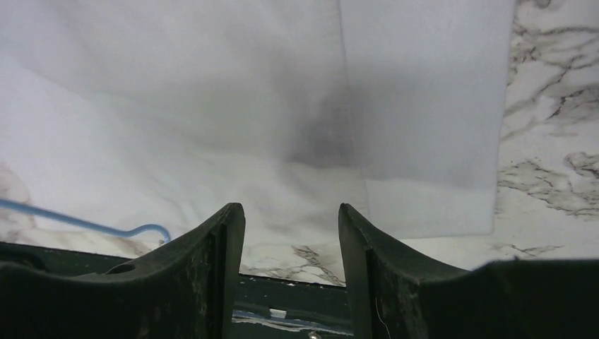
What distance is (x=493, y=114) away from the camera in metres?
0.142

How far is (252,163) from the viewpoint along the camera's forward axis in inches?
7.61

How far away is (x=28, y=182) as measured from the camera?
265mm

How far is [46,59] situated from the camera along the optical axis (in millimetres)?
183

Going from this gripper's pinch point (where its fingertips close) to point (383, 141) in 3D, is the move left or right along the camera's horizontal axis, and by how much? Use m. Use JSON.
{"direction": "right", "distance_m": 0.049}

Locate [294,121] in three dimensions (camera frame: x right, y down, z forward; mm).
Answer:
(-4, -28, 169)

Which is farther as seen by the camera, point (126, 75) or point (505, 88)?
point (126, 75)

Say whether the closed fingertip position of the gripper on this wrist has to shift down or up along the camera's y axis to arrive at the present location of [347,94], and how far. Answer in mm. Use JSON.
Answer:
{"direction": "up", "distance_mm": 57}

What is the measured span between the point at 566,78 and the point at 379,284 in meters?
0.128

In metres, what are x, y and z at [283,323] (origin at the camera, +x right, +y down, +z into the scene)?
(-0.017, 0.150, 0.301)

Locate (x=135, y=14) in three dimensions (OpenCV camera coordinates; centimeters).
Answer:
(-8.4, -8.0, 15.4)

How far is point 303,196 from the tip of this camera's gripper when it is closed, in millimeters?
51

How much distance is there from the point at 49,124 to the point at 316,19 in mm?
206

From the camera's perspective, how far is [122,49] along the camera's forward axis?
0.167 metres

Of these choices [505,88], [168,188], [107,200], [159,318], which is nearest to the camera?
[159,318]

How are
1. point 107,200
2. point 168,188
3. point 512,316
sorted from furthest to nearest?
point 107,200 > point 168,188 > point 512,316

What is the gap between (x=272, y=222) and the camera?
221mm

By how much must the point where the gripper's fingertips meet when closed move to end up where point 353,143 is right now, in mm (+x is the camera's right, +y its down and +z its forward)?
(34, -34, 19)

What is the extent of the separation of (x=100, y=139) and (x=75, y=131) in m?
0.020

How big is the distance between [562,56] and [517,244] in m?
0.112

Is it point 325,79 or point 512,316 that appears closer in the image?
point 512,316

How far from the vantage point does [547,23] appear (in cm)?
11.8

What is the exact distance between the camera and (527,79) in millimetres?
130

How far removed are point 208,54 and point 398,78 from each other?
0.096m

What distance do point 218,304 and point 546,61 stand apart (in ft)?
0.521

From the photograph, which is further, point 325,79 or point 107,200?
point 107,200

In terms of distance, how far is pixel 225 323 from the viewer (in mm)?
112
